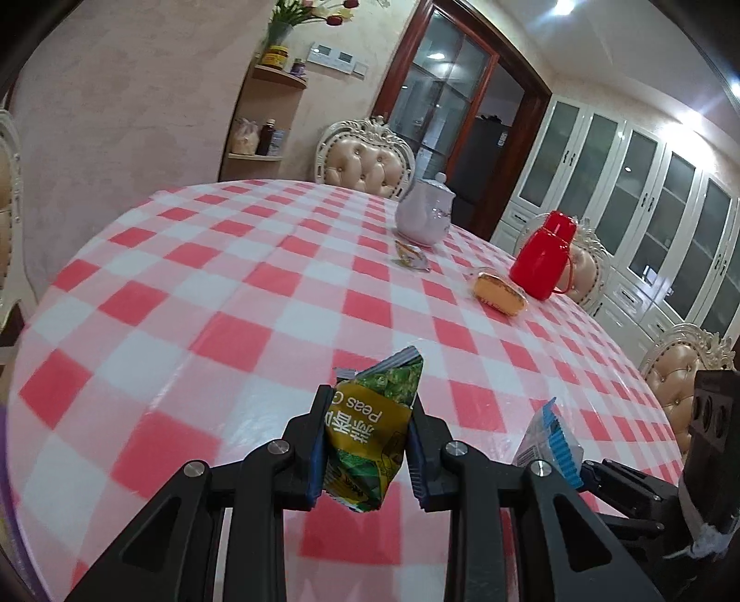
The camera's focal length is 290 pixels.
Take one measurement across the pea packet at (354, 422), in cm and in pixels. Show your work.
Physical span ≈ 2.8 cm
Edges: (325, 416), (408, 434)
Apparent span = √((408 - 325)² + (434 - 416)²) = 85 px
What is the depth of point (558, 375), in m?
0.359
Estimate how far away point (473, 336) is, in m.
0.362
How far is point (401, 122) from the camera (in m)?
1.498
